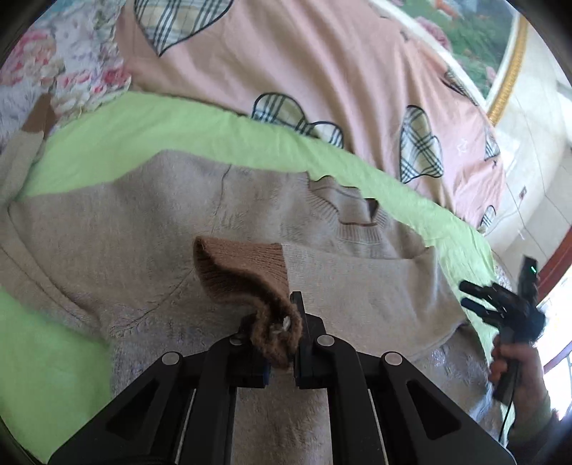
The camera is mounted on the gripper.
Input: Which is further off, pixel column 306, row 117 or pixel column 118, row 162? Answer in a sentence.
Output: Of pixel column 306, row 117 and pixel column 118, row 162, the one sitting further away is pixel column 306, row 117.
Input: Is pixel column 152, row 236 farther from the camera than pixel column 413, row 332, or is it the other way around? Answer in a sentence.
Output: Looking at pixel column 152, row 236 and pixel column 413, row 332, the one further back is pixel column 413, row 332.
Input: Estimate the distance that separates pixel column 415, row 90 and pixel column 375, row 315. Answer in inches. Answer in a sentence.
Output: Pixel column 415, row 90 and pixel column 375, row 315 sit about 17.7 inches from each other.
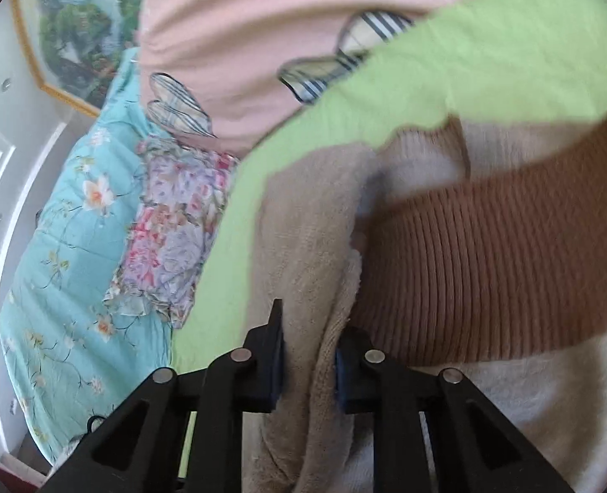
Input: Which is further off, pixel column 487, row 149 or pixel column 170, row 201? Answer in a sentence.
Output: Of pixel column 487, row 149 and pixel column 170, row 201, the one sitting further away is pixel column 170, row 201.
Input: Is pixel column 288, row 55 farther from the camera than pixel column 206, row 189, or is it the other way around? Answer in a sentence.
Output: Looking at pixel column 288, row 55 and pixel column 206, row 189, the one further back is pixel column 206, row 189.
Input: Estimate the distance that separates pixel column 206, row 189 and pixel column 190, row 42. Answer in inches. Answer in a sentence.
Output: Pixel column 206, row 189 and pixel column 190, row 42 sit about 13.9 inches from each other.
